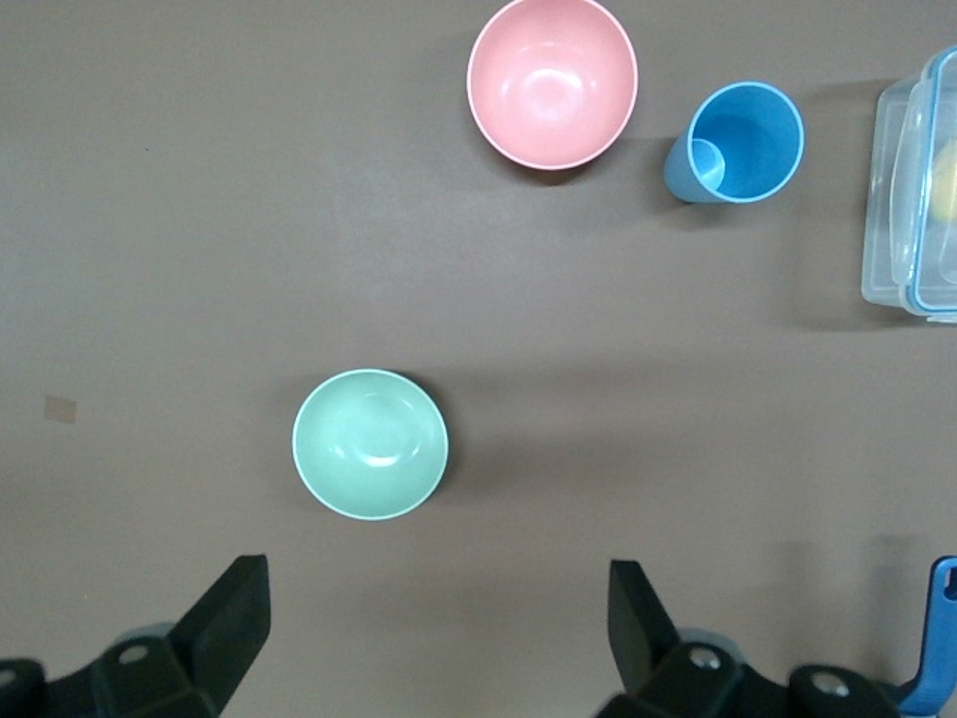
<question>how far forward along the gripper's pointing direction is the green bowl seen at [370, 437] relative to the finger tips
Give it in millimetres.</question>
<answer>Roughly 382 mm</answer>
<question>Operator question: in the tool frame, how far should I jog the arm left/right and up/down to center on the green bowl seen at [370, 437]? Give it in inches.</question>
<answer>3.6 in to the left, 2.2 in down</answer>
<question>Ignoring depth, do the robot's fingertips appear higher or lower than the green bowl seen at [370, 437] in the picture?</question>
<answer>Lower</answer>
